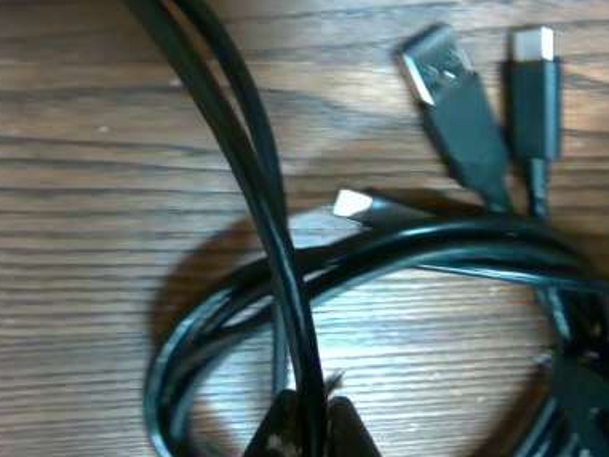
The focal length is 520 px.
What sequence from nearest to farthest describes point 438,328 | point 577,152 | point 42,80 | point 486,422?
1. point 42,80
2. point 577,152
3. point 438,328
4. point 486,422

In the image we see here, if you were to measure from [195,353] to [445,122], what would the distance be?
0.088m

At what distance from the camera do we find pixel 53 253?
130 mm

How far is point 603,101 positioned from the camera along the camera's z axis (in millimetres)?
126

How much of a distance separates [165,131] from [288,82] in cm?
3.0

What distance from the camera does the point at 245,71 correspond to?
0.111m

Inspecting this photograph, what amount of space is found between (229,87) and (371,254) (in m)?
0.053

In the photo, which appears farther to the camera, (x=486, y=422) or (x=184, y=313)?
(x=486, y=422)

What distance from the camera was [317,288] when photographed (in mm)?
131

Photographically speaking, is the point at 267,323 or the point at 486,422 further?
the point at 486,422

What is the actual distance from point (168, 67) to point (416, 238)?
0.070 meters

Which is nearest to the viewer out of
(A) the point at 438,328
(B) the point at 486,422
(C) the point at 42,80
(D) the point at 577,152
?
(C) the point at 42,80

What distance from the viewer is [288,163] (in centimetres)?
12.5

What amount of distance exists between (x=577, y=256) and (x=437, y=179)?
0.044 metres

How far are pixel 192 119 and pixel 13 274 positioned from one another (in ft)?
0.201

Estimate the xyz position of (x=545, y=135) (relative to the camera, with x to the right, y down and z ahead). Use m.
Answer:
(0.056, -0.022, 0.118)

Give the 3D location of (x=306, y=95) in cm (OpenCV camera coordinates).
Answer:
(0.0, -3.0, 11.8)

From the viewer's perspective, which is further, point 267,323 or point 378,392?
point 378,392

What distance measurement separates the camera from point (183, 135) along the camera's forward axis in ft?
0.392

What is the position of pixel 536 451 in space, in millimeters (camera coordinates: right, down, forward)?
(78, 75, 171)

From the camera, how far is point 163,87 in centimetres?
11.4

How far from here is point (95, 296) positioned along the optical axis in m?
0.137

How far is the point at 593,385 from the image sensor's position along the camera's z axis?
13.2cm
